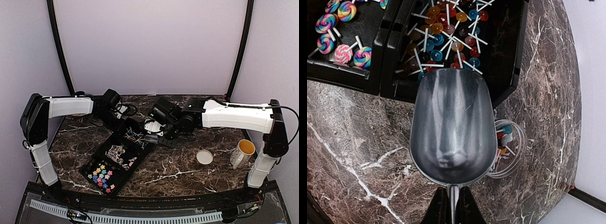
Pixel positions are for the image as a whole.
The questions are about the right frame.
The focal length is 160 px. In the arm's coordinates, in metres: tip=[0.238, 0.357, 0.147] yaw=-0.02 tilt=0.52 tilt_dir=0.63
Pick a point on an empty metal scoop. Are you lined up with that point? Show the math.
Empty metal scoop: at (452, 126)
Where the gripper would land: (412, 138)
Offset right in the picture ≈ 0.006 m
Offset up in the picture ≈ 0.041 m
Picture right, in the arm's axes = (cos(yaw), sin(yaw)) = (cos(-0.02), sin(-0.02)) = (1.000, -0.020)
Picture up, in the arm's axes = (-sin(yaw), cos(yaw)) = (0.020, 1.000)
Move = offset right * picture right + offset up * picture up = 0.006 * (1.000, -0.020) + 0.041 * (0.020, 1.000) = (0.007, 0.041) m
Target = tip + move = (0.238, 0.357) + (0.007, 0.041) = (0.245, 0.398) m
Length of the move = sqrt(0.007^2 + 0.041^2) = 0.042 m
Lined up (within 0.02 m)? 0.042 >= 0.02, so no
